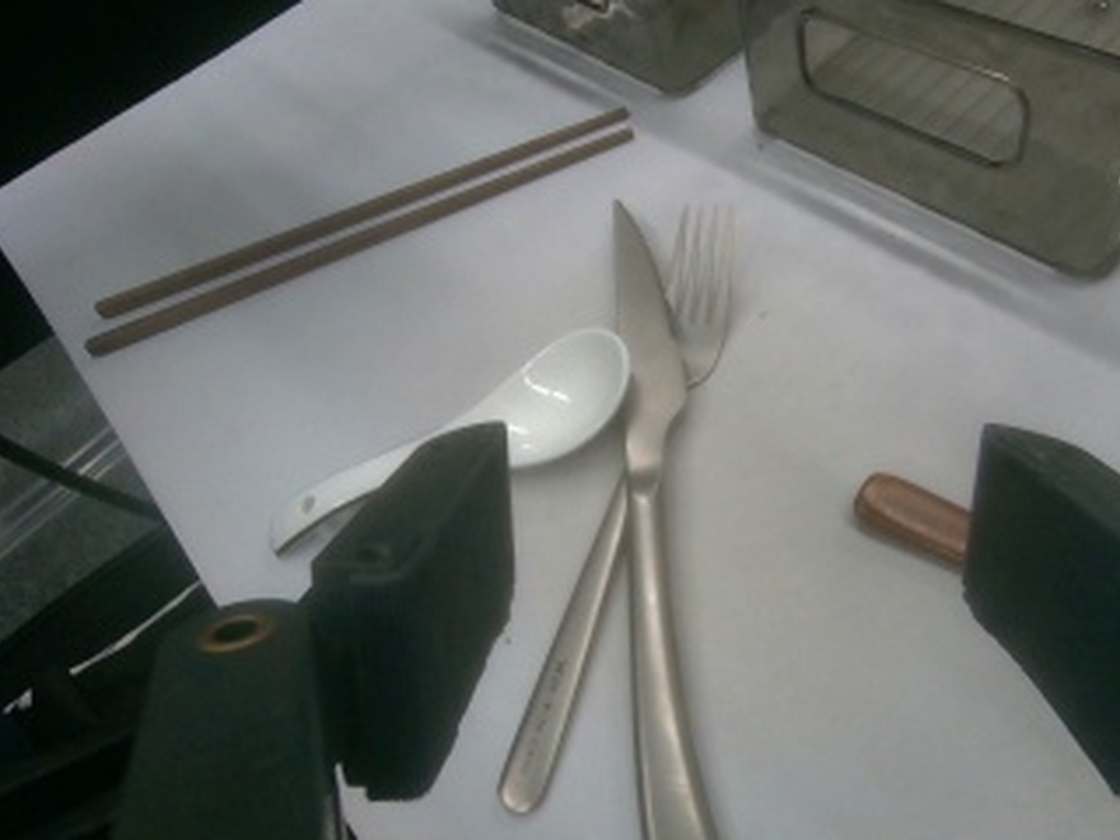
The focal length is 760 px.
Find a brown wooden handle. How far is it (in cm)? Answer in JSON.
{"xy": [897, 505], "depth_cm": 20.8}
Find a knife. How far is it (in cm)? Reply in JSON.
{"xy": [670, 778], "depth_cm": 18.8}
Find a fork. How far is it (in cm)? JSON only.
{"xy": [701, 285], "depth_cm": 27.1}
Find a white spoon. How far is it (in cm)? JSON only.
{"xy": [554, 400], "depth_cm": 24.5}
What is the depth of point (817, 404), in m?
0.24
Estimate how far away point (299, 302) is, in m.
0.32
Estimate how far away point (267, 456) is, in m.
0.28
